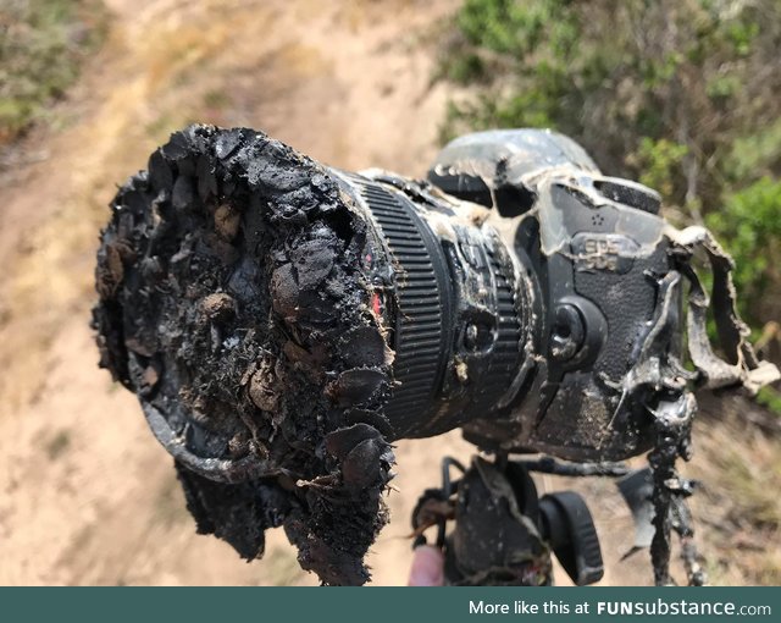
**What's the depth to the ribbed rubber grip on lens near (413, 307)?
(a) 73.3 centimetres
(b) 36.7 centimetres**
b

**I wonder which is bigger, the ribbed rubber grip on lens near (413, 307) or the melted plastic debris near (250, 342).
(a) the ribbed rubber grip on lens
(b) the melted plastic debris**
b

